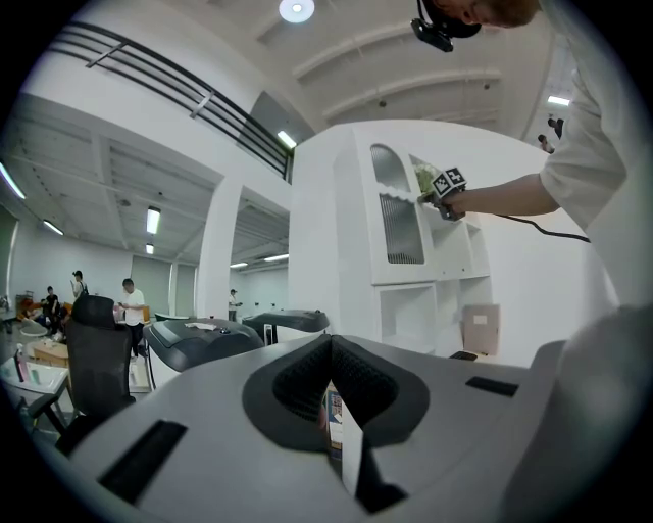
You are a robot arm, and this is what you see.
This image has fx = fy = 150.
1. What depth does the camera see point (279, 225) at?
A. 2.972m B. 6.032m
A
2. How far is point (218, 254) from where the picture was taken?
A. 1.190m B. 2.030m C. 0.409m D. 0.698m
A
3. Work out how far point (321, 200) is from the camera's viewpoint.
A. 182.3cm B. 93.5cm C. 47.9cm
A
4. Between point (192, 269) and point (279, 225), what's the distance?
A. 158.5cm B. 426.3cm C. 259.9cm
B
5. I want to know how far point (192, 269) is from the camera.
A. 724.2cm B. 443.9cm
B
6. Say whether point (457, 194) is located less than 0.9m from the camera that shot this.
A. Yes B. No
A
